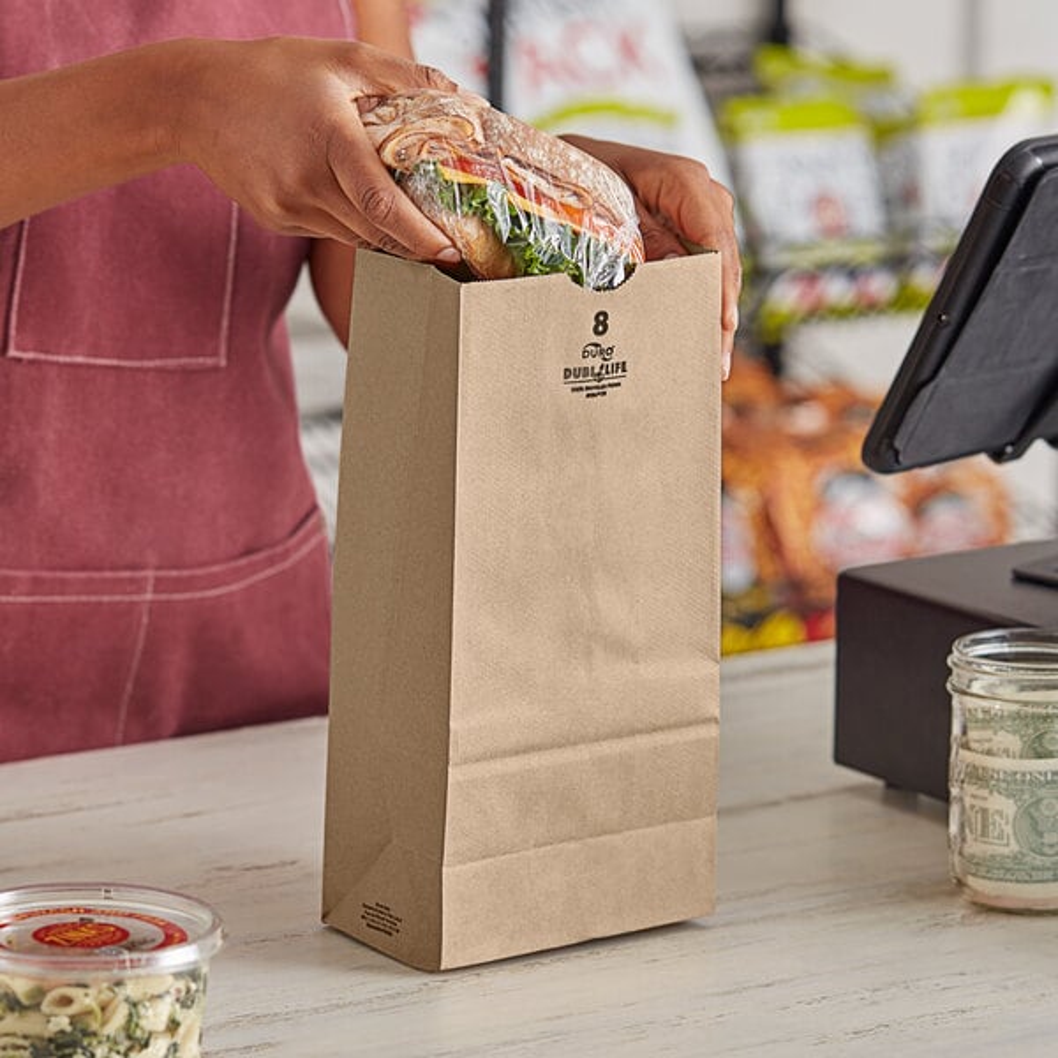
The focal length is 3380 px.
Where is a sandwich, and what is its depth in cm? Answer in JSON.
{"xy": [505, 189], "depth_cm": 149.9}
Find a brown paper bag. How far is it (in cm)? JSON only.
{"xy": [524, 614], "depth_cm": 153.5}
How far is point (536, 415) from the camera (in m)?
1.515
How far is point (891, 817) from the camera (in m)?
1.803
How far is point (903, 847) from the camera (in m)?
1.753
